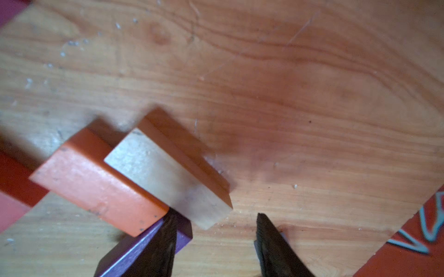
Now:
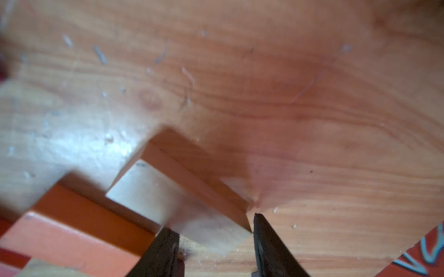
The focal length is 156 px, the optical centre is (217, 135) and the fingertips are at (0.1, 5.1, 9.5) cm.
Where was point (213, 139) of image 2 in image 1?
[217, 80]
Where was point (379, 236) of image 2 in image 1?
[379, 203]
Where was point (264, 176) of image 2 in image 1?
[265, 126]
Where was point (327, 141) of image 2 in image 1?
[324, 87]
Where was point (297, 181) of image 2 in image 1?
[297, 132]
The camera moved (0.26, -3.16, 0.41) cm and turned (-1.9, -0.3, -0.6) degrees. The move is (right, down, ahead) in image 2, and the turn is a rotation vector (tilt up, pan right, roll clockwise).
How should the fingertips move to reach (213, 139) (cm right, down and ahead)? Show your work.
Same point in image 1: (217, 80)
Lens distortion: small
Without the rotation = (217, 80) rotated by (1.9, 0.3, 0.6) degrees = (218, 74)
Parallax in y = 74 − 139 = -65 px
Pixels from centre = 74 − 135 = -61 px
Depth = (focal length × move down − pixels from centre × move ahead) ÷ parallax = (156 × (-3.16) − (-61) × 0.41) ÷ (-65) = (-492.96 − (-25.01)) ÷ (-65) = -467.95 ÷ (-65) = 7.2 cm
Right of the camera = (x − centre x) × depth ÷ focal length = (213 − 217) × 7.2 ÷ 156 = -0.2 cm
Down from the camera = (y − centre y) × depth ÷ focal length = (139 − 135) × 7.2 ÷ 156 = 0.2 cm
From the fingertips = (right, down, depth) − fingertips = (-0.2, 0.2, 7.2) − (0.1, 5.1, 9.5) = (-0.3, -4.9, -2.3) cm
Between the fingers? no
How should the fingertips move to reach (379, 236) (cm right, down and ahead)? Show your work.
Same point in image 1: (379, 203)
Lens distortion: small
Without the rotation = (379, 203) rotated by (1.9, 0.3, 0.6) degrees = (378, 199)
Parallax in y = 199 − 236 = -37 px
Pixels from centre = 199 − 135 = 64 px
Depth = (focal length × move down − pixels from centre × move ahead) ÷ parallax = (156 × (-3.16) − 64 × 0.41) ÷ (-37) = (-492.96 − 26.24) ÷ (-37) = -519.2 ÷ (-37) = 14.0 cm
Right of the camera ≈ 14.6 cm
Down from the camera ≈ 8.5 cm
From the fingertips = (right, down, depth) − fingertips = (14.6, 8.5, 14.0) − (0.1, 5.1, 9.5) = (14.5, 3.4, 4.5) cm
Between the fingers? no
